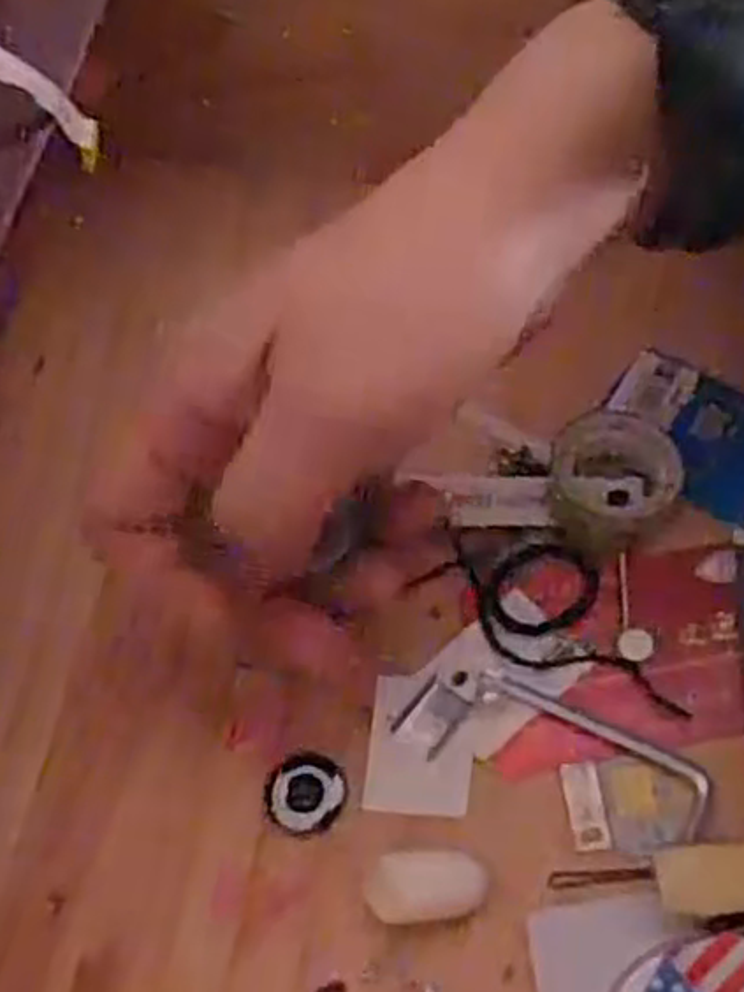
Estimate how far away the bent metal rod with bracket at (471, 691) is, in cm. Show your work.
Edge pixels: (410, 697), (714, 798)
True size ≈ 8.1 cm
Size in the image = sqrt((714 - 410)^2 + (798 - 697)^2) = 320 px
Focal length ≈ 1160 px
Depth = focal length * true size / size in the image = 1160 * 8.1 / 320 = 29.4 cm
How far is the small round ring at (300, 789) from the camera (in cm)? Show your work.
Edge pixels: (305, 751), (305, 837)
True size ≈ 2.1 cm
Size in the image = 837 - 751 = 86 px
Depth = focal length * true size / size in the image = 1160 * 2.1 / 86 = 28.3 cm
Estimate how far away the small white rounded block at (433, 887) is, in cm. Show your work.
Edge pixels: (363, 887), (488, 887)
True size ≈ 3.0 cm
Size in the image = 488 - 363 = 125 px
Depth = focal length * true size / size in the image = 1160 * 3.0 / 125 = 27.8 cm
